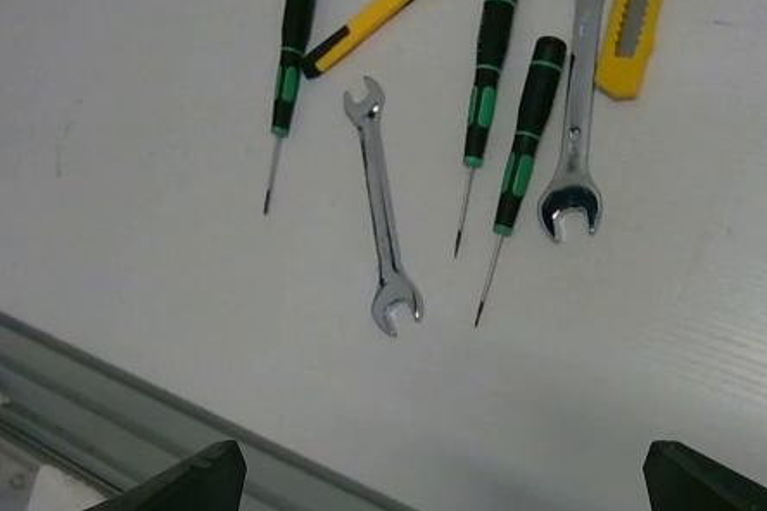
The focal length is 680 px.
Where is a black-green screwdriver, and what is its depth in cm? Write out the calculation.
Position in the image: (548, 59)
Edge pixels: (475, 325), (554, 38)
Span in the image = sqrt((554 - 475)^2 + (325 - 38)^2) = 298 px
Actual span ≈ 14.8 cm
Depth = focal length * actual span / span in the image = 680 * 14.8 / 298 = 33.8 cm
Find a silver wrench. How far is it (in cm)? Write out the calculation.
Position in the image: (394, 289)
Edge pixels: (366, 76), (396, 304)
Span in the image = sqrt((396 - 366)^2 + (304 - 76)^2) = 230 px
Actual span ≈ 13.6 cm
Depth = focal length * actual span / span in the image = 680 * 13.6 / 230 = 40.2 cm
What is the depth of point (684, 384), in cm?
31.0
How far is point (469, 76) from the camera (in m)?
0.37
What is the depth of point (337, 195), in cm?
39.6
